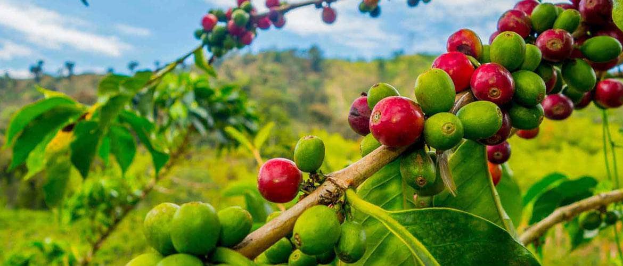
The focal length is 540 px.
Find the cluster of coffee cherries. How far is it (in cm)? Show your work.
Pixel: (598, 219)
Opposite edges: (580, 222), (619, 215)
Size in the image = √((619 - 580)² + (222 - 215)²) = 40 px
Actual size ≈ 2.3 cm
Depth = focal length × actual size / size in the image = 540 × 2.3 / 40 = 31.1 cm
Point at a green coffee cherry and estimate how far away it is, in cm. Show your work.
Pixel: (195, 229)
Opposite edges: (190, 254), (200, 202)
Size in the image = √((200 - 190)² + (254 - 202)²) = 53 px
Actual size ≈ 1.3 cm
Depth = focal length × actual size / size in the image = 540 × 1.3 / 53 = 13.2 cm
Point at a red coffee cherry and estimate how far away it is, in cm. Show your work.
Pixel: (396, 121)
Opposite edges: (370, 123), (424, 120)
Size in the image = √((424 - 370)² + (123 - 120)²) = 54 px
Actual size ≈ 1.5 cm
Depth = focal length × actual size / size in the image = 540 × 1.5 / 54 = 15.0 cm
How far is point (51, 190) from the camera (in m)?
0.354
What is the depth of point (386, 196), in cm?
18.6
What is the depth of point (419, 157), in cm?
15.9
